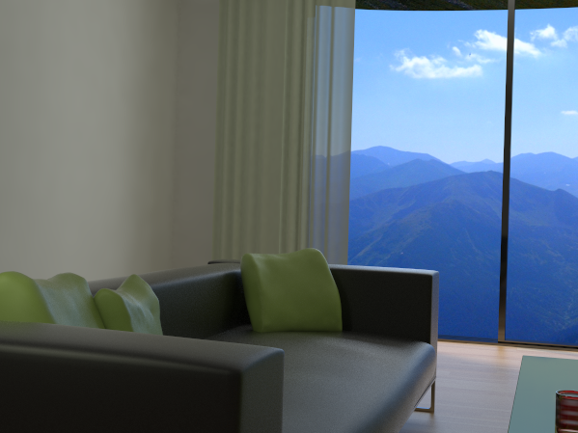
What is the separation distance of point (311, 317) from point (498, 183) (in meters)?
8.78

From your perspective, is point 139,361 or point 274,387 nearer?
point 139,361

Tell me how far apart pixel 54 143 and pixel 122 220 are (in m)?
0.95

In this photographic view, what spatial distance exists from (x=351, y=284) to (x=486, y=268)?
8507 mm

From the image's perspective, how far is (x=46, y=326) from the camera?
1638 mm

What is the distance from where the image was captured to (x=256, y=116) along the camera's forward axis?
6.13m

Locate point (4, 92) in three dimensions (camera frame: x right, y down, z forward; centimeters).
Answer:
(-148, -65, 441)

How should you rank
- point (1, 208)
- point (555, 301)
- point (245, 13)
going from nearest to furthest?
point (1, 208), point (245, 13), point (555, 301)

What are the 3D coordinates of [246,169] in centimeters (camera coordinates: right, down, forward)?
(-31, -34, 614)

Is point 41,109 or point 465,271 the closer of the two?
point 41,109

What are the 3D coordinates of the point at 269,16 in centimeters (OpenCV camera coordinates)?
(-14, -142, 606)

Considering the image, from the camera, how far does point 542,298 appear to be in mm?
11620

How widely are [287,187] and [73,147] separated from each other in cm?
163

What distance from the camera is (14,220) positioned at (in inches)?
179

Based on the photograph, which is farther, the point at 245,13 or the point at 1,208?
the point at 245,13

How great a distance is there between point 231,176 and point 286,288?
280 cm

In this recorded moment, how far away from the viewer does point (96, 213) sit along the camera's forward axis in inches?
211

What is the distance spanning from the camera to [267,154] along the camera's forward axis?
19.9ft

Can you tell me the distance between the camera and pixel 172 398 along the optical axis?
1375 millimetres

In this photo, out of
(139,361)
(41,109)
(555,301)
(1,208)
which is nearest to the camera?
(139,361)

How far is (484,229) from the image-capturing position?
1181cm

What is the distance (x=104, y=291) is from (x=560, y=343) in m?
4.24

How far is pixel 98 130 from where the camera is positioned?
535cm
